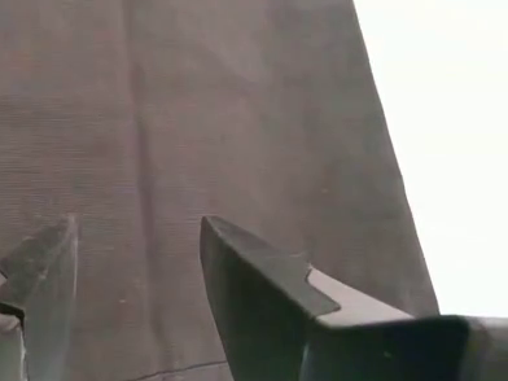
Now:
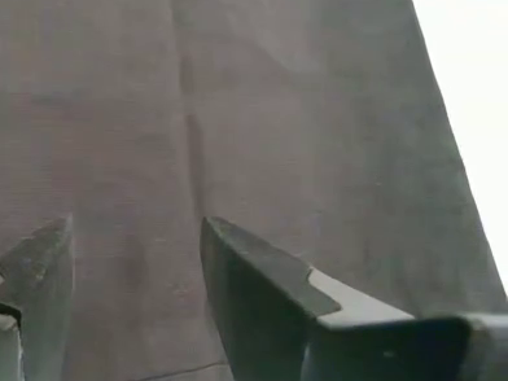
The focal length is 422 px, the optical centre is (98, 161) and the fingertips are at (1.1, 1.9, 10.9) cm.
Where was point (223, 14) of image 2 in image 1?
[177, 21]
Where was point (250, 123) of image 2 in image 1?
[200, 131]
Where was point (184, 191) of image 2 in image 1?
[132, 198]
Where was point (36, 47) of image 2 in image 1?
out of view
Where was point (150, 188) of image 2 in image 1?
[98, 195]
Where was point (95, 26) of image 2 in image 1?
[44, 29]
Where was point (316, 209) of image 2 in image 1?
[264, 214]
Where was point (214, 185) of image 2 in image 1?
[164, 191]
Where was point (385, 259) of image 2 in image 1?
[328, 263]
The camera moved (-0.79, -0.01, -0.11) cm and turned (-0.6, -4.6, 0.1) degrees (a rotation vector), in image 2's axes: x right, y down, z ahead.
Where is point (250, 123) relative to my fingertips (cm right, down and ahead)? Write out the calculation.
Same point in image 1: (200, 131)
Lens distortion: small, but the point shifts too little to triangulate reliably
Estimated depth ≈ 16.9 cm
Right of the camera = (x - centre x) × depth / focal length = (250 - 98) × 16.9 / 422 = 6.1 cm
Down from the camera = (y - centre y) × depth / focal length = (123 - 161) × 16.9 / 422 = -1.5 cm
Offset = (right, down, depth) - fingertips = (6.1, -1.5, 16.9) - (1.1, 1.9, 10.9) = (5.0, -3.4, 6.0) cm
Is that point where the fingertips would close? no
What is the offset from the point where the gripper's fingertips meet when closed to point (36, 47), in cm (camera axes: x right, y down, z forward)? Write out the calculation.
Same point in image 1: out of view, so can't triangulate
Estimated depth ≈ 15.1 cm
Right of the camera = (x - centre x) × depth / focal length = (36 - 98) × 15.1 / 422 = -2.2 cm
Down from the camera = (y - centre y) × depth / focal length = (47 - 161) × 15.1 / 422 = -4.1 cm
Offset = (right, down, depth) - fingertips = (-2.2, -4.1, 15.1) - (1.1, 1.9, 10.9) = (-3.3, -6.0, 4.2) cm
Is that point where the fingertips would close? no
